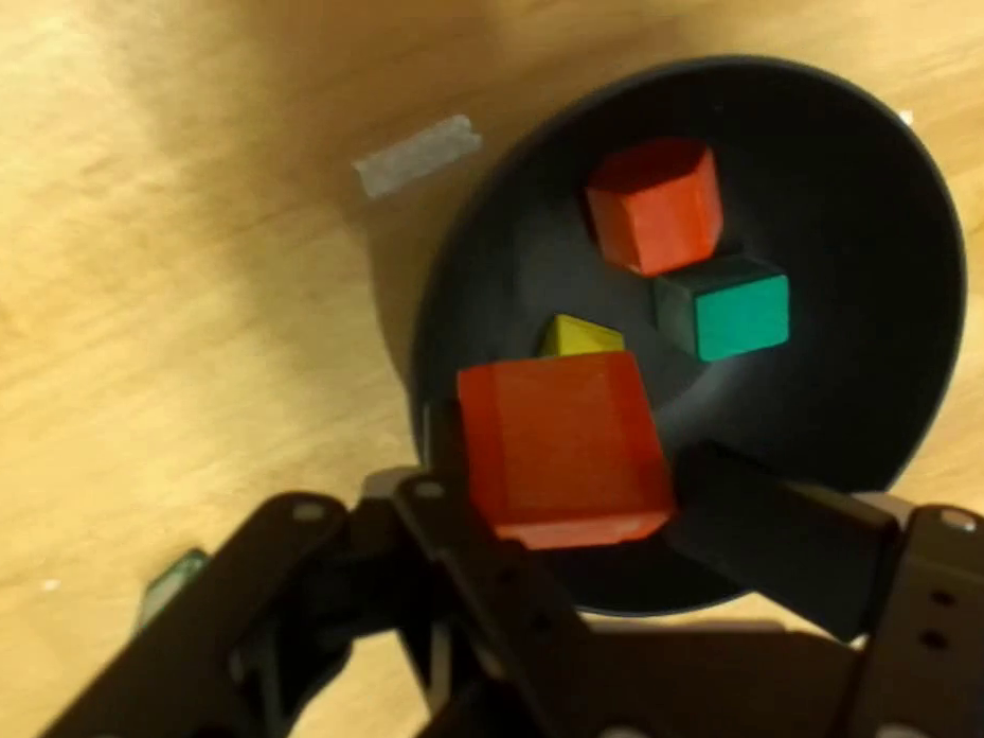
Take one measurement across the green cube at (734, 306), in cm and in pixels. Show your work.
Actual span ≈ 4.4 cm
Endpoints: (658, 317), (788, 299)
Span in the image = √((788 - 658)² + (317 - 299)²) = 131 px
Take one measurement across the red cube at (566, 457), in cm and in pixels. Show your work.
Actual span ≈ 4.0 cm
Endpoints: (555, 357), (576, 547)
Span in the image = √((576 - 555)² + (547 - 357)²) = 191 px
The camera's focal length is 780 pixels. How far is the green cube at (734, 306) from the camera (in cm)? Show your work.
Depth = focal length · actual span / span in the image = 780 · 4.4 / 131 = 26.2 cm
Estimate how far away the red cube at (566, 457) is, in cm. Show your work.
Depth = focal length · actual span / span in the image = 780 · 4.0 / 191 = 16.3 cm
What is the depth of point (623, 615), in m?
0.25
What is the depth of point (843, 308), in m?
0.26
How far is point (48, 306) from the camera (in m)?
0.25
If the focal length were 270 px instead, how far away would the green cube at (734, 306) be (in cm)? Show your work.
Depth = focal length · actual span / span in the image = 270 · 4.4 / 131 = 9.1 cm
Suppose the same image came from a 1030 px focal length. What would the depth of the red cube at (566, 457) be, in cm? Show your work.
Depth = focal length · actual span / span in the image = 1030 · 4.0 / 191 = 21.6 cm
